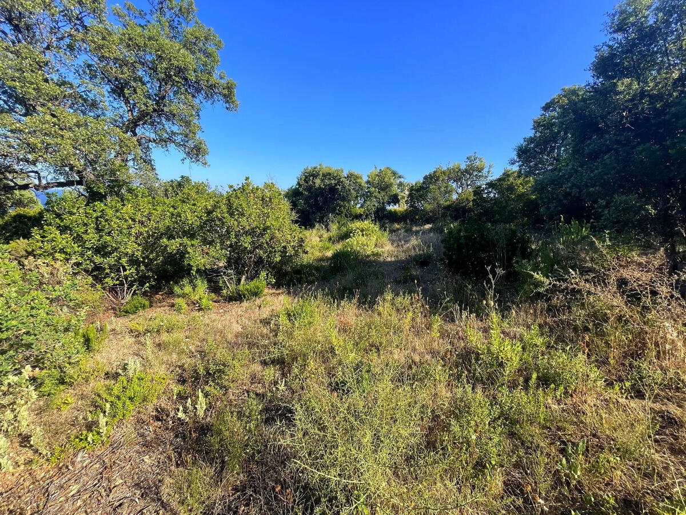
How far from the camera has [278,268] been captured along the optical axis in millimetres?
6508

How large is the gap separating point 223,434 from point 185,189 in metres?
5.98

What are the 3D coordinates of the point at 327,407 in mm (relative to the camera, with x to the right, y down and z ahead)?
(-121, 1159, 1816)

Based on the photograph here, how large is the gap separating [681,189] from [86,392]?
7880mm

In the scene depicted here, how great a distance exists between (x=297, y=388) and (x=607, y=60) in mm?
6961

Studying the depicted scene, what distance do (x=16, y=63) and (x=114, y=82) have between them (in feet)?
7.20

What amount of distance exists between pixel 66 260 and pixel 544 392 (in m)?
7.40

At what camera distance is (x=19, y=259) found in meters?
4.41

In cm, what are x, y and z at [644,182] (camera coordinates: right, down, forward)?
(458, -113, 357)

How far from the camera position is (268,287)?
20.6 feet

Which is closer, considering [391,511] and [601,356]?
[391,511]

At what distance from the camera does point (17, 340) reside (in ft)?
7.00

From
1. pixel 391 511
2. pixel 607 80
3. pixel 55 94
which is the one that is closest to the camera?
pixel 391 511

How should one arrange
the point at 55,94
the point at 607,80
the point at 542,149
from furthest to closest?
the point at 542,149 > the point at 55,94 > the point at 607,80

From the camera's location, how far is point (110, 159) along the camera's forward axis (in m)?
6.29

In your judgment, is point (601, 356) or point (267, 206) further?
point (267, 206)

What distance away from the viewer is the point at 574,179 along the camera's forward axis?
5.12 m

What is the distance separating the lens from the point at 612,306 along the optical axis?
8.61 ft

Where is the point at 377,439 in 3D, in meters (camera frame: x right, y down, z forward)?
(0.24, 1.27, 1.65)

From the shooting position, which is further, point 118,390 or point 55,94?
point 55,94

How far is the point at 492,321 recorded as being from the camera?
2.78m

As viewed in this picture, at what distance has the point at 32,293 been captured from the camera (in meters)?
2.38

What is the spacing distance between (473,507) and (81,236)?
22.8 feet
